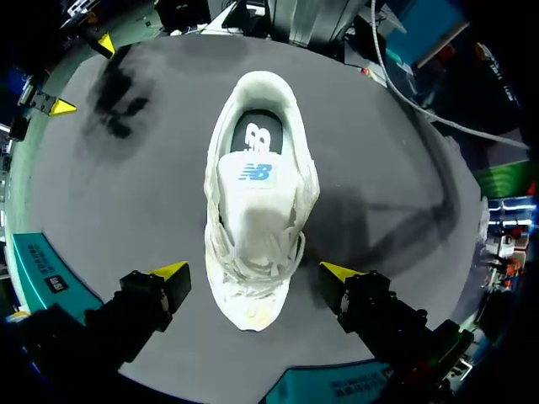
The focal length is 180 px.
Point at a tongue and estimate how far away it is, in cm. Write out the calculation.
Pixel: (257, 181)
Edge pixels: (258, 152), (258, 263)
Size in pixels = 263 − 152 = 111 px
Actual size ≈ 9.4 cm
Depth = focal length × actual size ÷ size in pixels = 180 × 9.4 ÷ 111 = 15.2 cm
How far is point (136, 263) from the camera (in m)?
0.220
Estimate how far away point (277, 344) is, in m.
0.225
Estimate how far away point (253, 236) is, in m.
0.140
